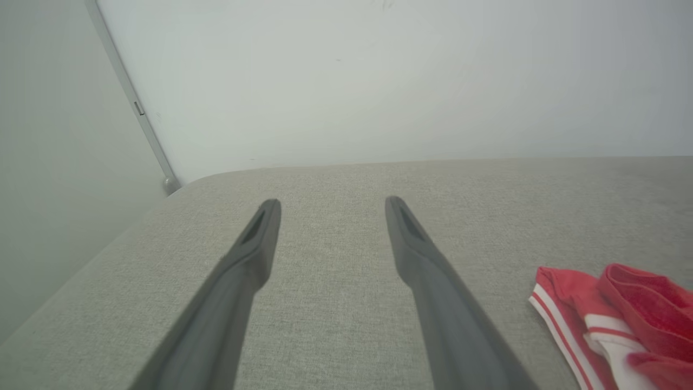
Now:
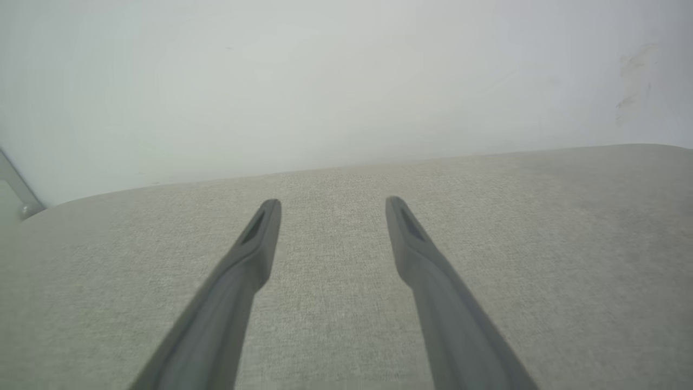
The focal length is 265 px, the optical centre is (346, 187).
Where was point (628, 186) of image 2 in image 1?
out of view
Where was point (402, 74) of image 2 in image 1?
[488, 80]
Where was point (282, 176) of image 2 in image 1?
[381, 164]
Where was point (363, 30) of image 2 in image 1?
[454, 41]
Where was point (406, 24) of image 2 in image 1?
[495, 35]
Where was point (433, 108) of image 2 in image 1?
[516, 111]
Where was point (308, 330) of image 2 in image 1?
hidden
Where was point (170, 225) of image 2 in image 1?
[305, 193]
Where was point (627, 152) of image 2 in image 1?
out of view
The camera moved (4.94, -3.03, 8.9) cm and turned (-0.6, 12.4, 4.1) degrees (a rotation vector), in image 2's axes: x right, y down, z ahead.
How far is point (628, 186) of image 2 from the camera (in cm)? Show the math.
Same point in image 1: out of view, so can't triangulate
Depth by eye ≈ 30.9 cm
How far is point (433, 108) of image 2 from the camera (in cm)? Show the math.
Same point in image 1: (516, 111)
Lens distortion: small
Corrected for the turn = (516, 111) rotated by (0.6, -12.4, -4.1) degrees = (439, 107)
Parallax in x = 439 − 433 = 6 px, too small to triangulate
Depth by eye ≈ 56.2 cm
